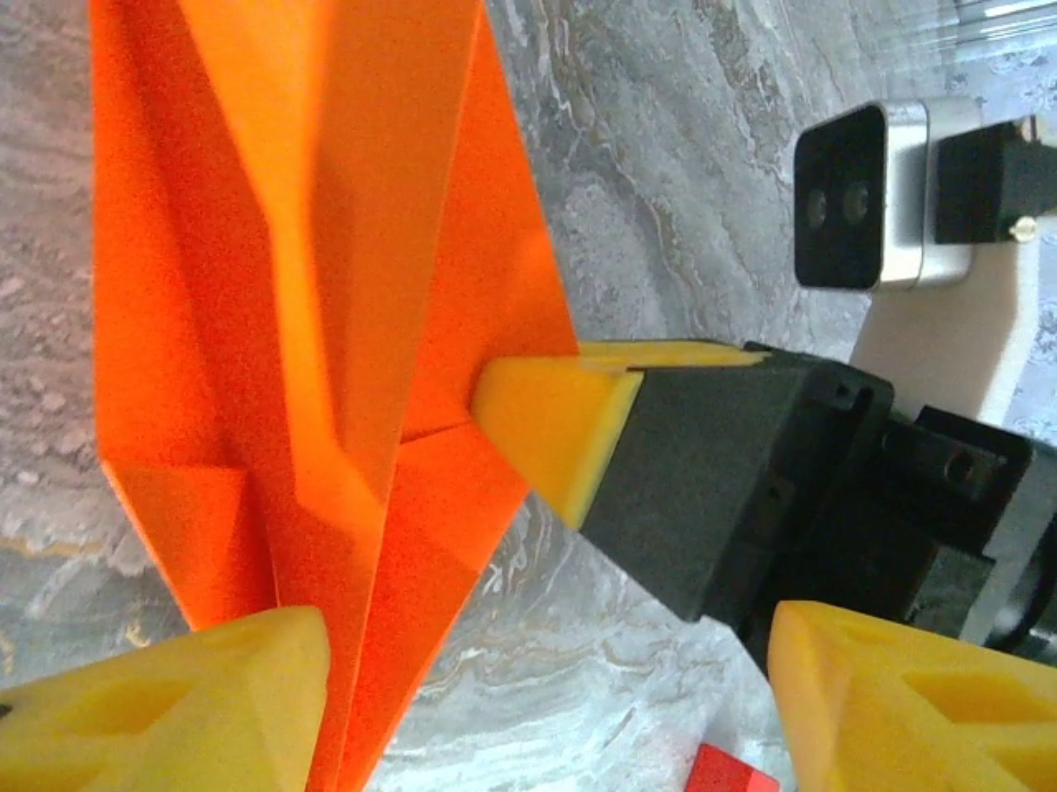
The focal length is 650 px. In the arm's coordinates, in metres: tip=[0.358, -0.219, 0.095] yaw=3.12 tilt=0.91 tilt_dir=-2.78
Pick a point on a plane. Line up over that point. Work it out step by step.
Plane: at (329, 296)
Spot straight below the gripper: (365, 562)
Error right in the picture ≈ -0.004 m
Error up in the picture ≈ 0.050 m
Picture right, in the arm's axes = (cos(yaw), sin(yaw)) = (cos(3.12), sin(3.12)) = (-1.000, 0.022)
Picture up, in the arm's axes = (-sin(yaw), cos(yaw)) = (-0.022, -1.000)
Move = error right · picture right + error up · picture up = -0.004 · (-1.000, 0.022) + 0.050 · (-0.022, -1.000) = (0.003, -0.050) m
Target = tip + move = (0.358, -0.219) + (0.003, -0.050) = (0.361, -0.269) m
Distance to move = √(0.003² + (-0.050)²) = 0.050 m
Lined up before moving (within 0.02 m)? 0.050 ≥ 0.02, so no
